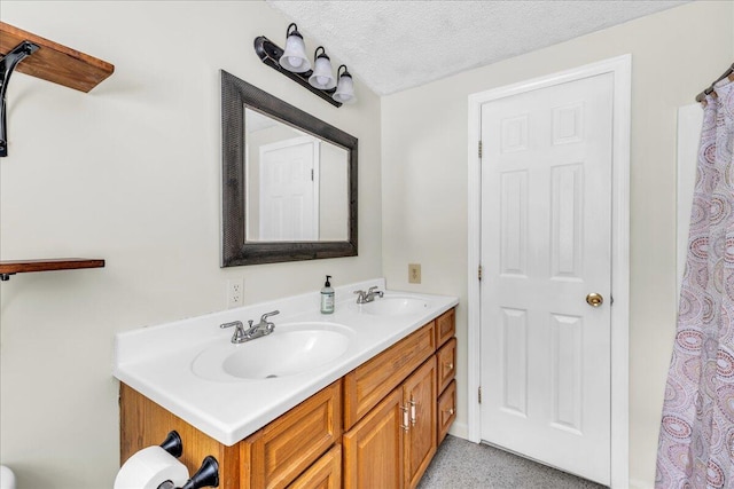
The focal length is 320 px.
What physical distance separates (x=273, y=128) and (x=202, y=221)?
1.78ft

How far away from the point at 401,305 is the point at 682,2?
196 cm

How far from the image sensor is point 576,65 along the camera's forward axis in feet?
5.35

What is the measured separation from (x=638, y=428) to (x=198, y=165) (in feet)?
7.44

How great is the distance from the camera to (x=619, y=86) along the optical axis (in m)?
1.52

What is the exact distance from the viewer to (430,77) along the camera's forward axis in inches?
78.7

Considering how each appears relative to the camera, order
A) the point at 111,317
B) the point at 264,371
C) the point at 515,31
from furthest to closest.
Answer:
the point at 515,31
the point at 264,371
the point at 111,317

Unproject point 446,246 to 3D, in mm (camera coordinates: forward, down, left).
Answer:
(2010, 15, -505)

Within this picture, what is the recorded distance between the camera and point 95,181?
2.98 ft

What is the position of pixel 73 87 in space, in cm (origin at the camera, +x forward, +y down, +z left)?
(85, -42, 79)

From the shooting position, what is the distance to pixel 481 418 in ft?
6.27

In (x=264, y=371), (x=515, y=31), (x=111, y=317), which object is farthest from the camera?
(x=515, y=31)

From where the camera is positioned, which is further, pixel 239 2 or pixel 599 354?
pixel 599 354

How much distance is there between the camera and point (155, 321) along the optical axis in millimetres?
1037

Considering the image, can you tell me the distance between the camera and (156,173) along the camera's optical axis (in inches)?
40.9

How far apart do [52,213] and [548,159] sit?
2025 millimetres

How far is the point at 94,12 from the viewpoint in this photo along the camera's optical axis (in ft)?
2.96

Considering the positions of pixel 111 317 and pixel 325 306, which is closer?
pixel 111 317

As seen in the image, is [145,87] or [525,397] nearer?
[145,87]

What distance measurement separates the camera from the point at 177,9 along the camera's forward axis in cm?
108

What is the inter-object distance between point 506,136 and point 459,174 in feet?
1.07

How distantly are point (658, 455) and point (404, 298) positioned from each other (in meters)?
1.30

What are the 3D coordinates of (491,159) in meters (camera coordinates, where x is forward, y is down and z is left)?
(1.85, -0.50, -0.73)
